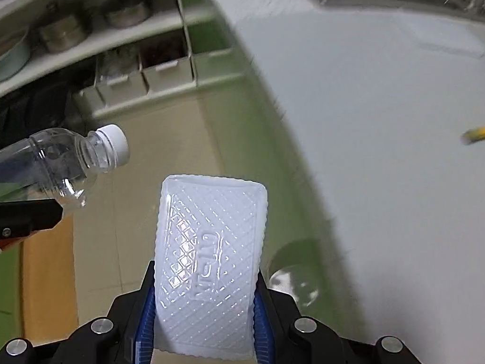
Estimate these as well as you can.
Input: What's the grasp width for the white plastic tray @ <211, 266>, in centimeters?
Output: 4 centimeters
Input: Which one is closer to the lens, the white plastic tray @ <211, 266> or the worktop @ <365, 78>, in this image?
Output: The white plastic tray
